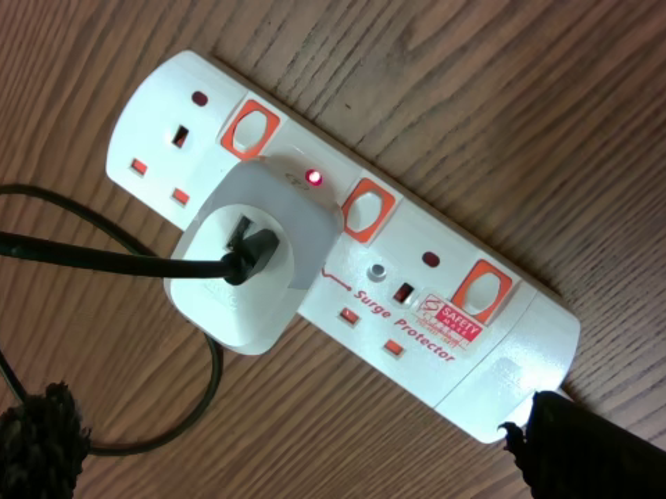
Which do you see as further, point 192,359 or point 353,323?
point 192,359

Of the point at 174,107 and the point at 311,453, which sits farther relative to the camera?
the point at 311,453

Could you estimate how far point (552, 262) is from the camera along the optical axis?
0.190 m

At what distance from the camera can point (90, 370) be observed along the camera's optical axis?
0.849 ft

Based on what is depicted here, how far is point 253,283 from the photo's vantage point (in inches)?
5.90

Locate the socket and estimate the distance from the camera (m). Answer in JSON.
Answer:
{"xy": [454, 300], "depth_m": 0.174}

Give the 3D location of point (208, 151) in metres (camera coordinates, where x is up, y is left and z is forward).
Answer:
(0.039, 0.050, 0.178)

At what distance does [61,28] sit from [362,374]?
0.219m

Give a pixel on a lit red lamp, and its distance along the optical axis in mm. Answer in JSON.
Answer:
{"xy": [314, 176], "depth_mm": 174}

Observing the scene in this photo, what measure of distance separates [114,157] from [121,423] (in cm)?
16.8

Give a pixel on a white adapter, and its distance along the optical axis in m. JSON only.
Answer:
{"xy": [243, 313], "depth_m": 0.156}

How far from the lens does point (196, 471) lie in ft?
0.867

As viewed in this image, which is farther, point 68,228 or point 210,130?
point 68,228

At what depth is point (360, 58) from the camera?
0.182 metres

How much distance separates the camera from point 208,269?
0.120 m

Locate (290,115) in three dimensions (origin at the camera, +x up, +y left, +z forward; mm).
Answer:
(53, 17, 178)

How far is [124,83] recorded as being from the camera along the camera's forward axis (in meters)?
0.205

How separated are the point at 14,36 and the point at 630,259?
0.966ft

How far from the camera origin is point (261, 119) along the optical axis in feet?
0.572

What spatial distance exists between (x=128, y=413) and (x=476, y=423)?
19.8 centimetres
